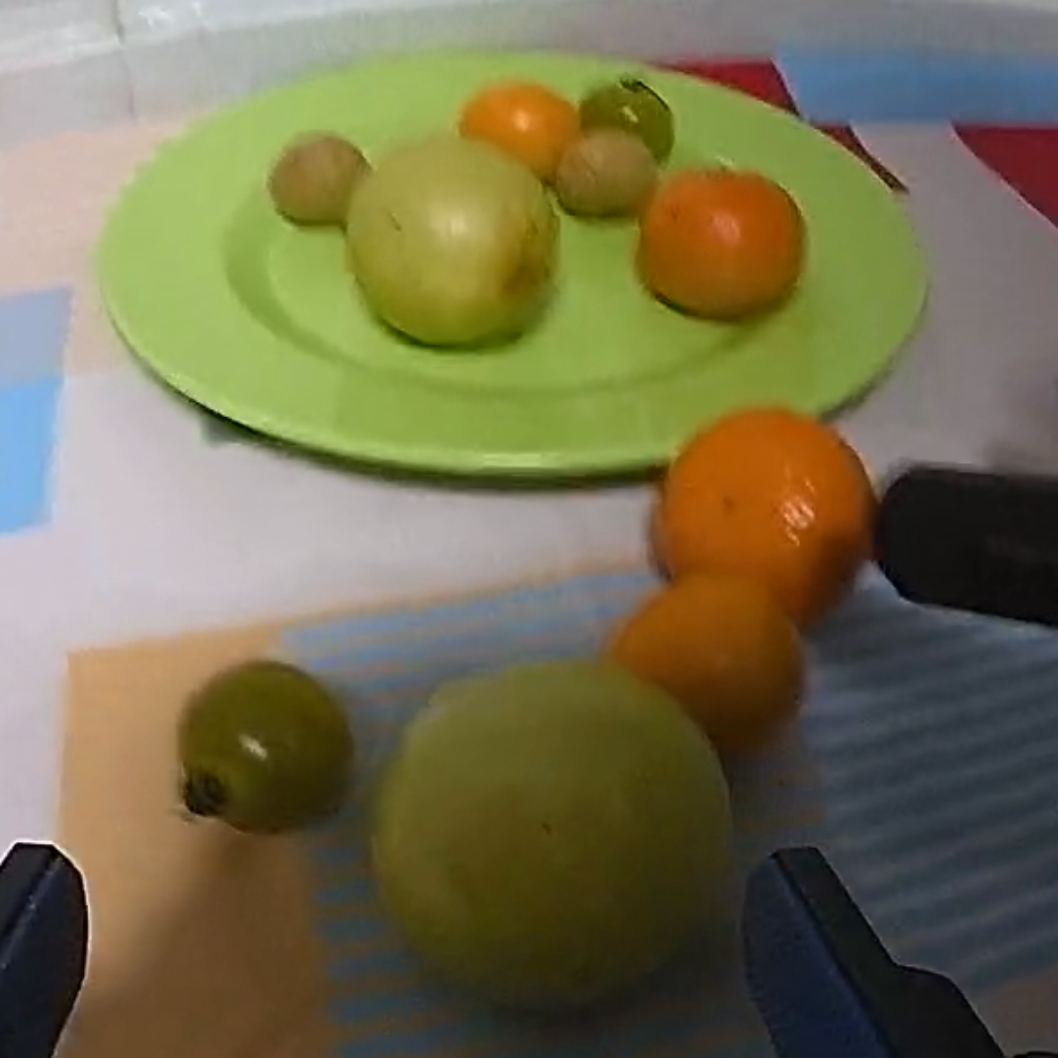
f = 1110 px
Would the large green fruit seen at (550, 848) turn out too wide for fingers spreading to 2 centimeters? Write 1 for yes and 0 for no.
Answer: 1
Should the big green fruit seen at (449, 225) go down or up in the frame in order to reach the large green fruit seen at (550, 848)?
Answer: down
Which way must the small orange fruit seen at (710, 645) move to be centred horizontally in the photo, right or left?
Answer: left
